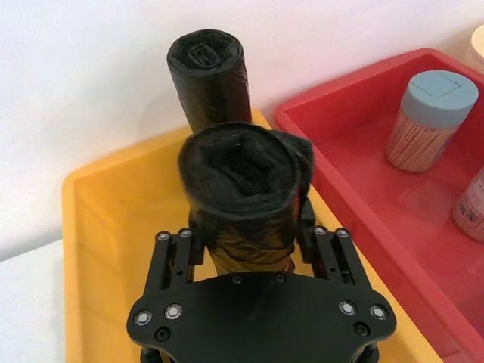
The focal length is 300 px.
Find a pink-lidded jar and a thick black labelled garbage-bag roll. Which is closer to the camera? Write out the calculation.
Pink-lidded jar: at (467, 212), depth ~ 23.7 cm
Thick black labelled garbage-bag roll: at (206, 60), depth ~ 16.1 cm
Compare the depths: 16.1 < 23.7
Answer: thick black labelled garbage-bag roll
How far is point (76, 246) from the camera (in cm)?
20.9
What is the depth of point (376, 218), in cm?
19.3
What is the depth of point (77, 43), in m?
0.190
